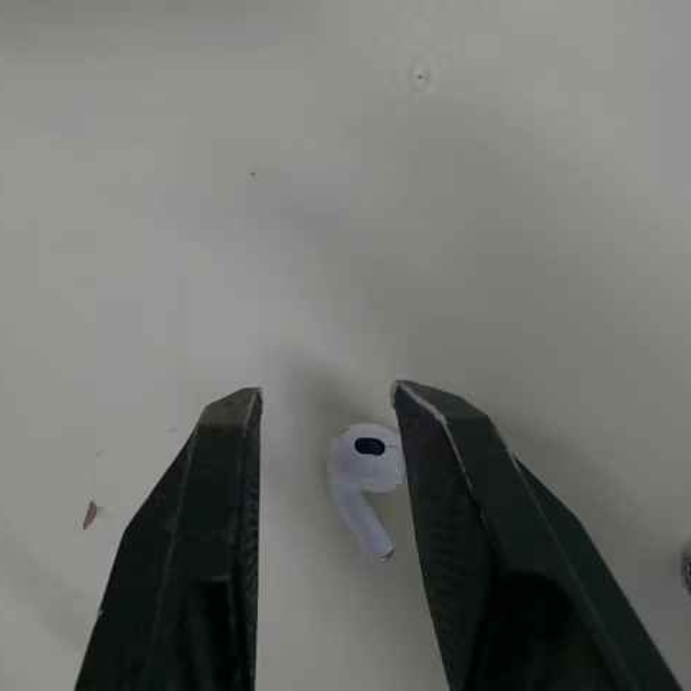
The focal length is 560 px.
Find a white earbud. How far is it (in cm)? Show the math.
Location: (364, 459)
Edge pixels: (365, 423), (365, 553)
Apparent size = 553 - 423 = 130 px
True size ≈ 2.8 cm
Depth = focal length × true size / apparent size = 560 × 2.8 / 130 = 12.1 cm
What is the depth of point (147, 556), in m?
0.062
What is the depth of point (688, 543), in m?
0.118
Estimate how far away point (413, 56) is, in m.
0.138
